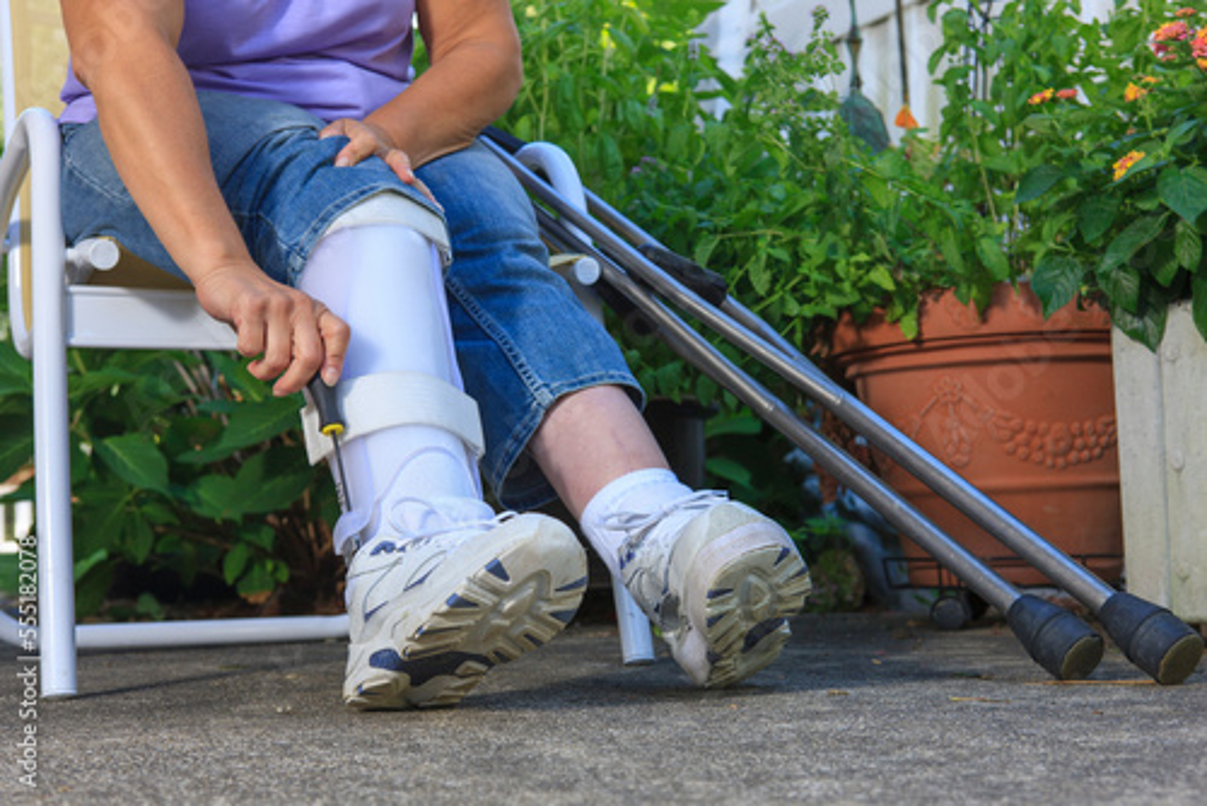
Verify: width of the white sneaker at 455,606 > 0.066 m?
Yep
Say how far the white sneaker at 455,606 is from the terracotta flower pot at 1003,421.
The 3D distance between the white sneaker at 455,606 and the terracotta flower pot at 1003,421 comes to 1.29 m.
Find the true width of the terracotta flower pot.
The physical width of the terracotta flower pot comes out to 0.39 m.
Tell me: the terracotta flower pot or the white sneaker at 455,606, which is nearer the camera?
Between the terracotta flower pot and the white sneaker at 455,606, the one more in the foreground is the white sneaker.
